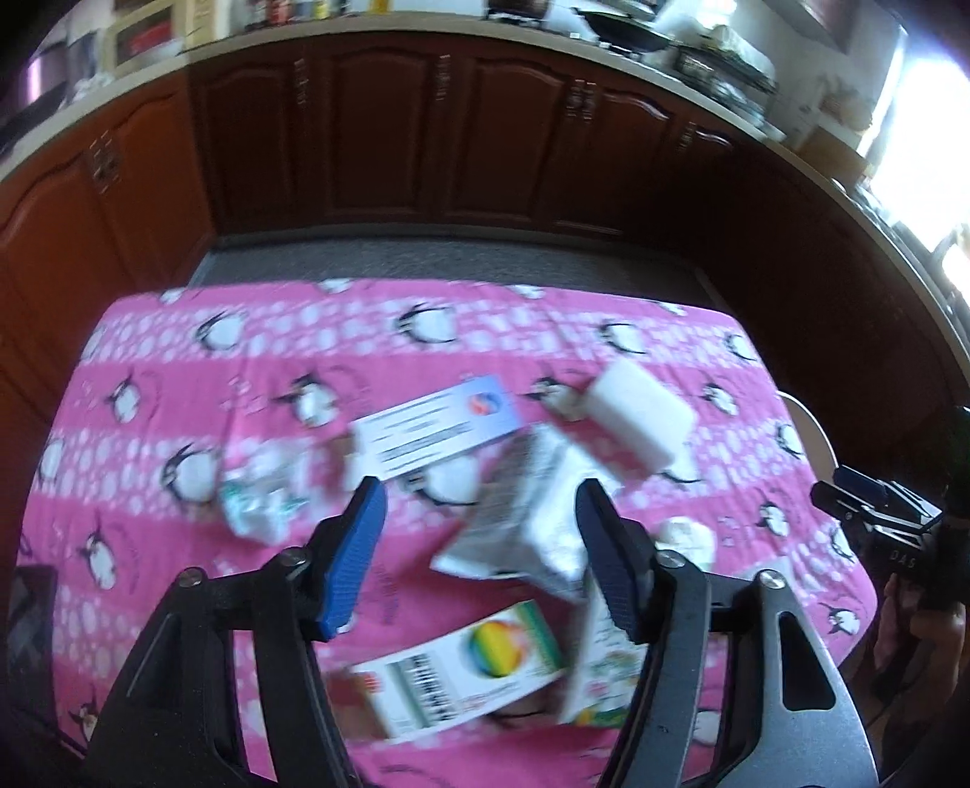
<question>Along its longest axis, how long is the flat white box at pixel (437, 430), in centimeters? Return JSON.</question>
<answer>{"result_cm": 11.2}</answer>
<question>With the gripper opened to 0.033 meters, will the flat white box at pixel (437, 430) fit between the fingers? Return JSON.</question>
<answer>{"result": false}</answer>
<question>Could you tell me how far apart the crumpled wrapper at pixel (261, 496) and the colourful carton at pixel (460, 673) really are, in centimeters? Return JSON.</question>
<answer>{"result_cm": 14.6}</answer>
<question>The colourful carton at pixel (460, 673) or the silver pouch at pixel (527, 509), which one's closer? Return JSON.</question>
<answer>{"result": "colourful carton"}</answer>
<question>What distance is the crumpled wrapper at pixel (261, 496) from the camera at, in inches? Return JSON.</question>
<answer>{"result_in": 7.2}</answer>
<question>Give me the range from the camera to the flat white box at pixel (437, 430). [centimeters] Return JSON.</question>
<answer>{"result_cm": 24.2}</answer>
